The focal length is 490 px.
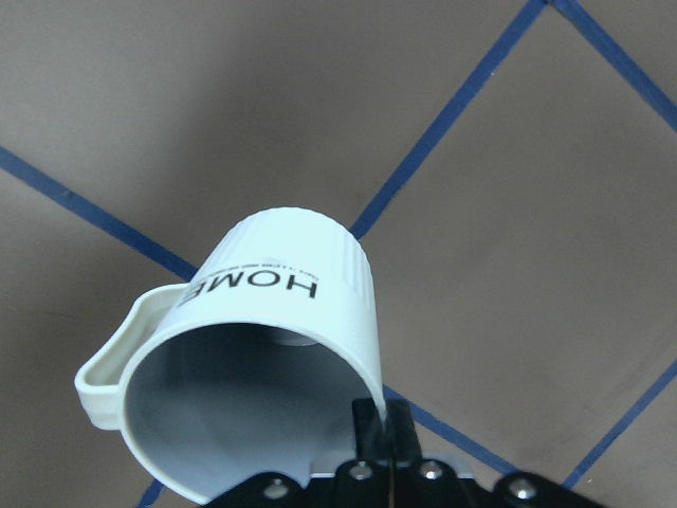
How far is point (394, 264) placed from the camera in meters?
0.29

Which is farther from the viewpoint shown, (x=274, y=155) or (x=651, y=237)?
(x=651, y=237)

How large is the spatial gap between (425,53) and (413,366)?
0.19 m

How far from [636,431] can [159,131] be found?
37.3cm

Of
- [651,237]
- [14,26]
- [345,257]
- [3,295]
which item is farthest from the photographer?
[651,237]

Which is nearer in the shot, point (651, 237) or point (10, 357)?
point (10, 357)

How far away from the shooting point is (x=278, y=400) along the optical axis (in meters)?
0.22

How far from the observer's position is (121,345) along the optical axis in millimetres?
196

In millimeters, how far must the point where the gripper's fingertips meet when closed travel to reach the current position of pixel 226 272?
72

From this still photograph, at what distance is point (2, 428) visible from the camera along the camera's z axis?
0.29m

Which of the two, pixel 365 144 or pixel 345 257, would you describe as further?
pixel 365 144

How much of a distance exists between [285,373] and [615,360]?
23.3 centimetres

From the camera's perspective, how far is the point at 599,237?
302 millimetres

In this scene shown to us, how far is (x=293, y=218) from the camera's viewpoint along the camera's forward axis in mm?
201

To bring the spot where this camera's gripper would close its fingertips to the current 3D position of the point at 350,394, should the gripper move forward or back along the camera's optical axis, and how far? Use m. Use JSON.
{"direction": "forward", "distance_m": 0.043}

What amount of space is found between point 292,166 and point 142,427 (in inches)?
6.10

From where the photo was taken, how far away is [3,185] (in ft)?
0.83

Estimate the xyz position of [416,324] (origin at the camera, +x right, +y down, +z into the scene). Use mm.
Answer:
(47, 42, 305)

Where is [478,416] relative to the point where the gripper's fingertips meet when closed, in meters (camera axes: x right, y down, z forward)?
(0.080, 0.051, 0.170)

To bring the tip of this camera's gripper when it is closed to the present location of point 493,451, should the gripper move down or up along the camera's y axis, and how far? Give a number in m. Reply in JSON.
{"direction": "down", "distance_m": 0.078}

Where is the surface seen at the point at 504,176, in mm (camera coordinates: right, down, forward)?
(94, -46, 284)

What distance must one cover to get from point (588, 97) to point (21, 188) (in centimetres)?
31.2

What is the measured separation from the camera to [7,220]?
25.9 cm

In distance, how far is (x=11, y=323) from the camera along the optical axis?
275mm

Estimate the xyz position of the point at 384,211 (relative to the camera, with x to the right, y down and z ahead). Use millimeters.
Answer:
(25, -26, 282)

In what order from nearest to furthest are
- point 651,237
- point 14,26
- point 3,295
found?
point 14,26 < point 3,295 < point 651,237

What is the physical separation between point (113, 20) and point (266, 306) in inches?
7.26
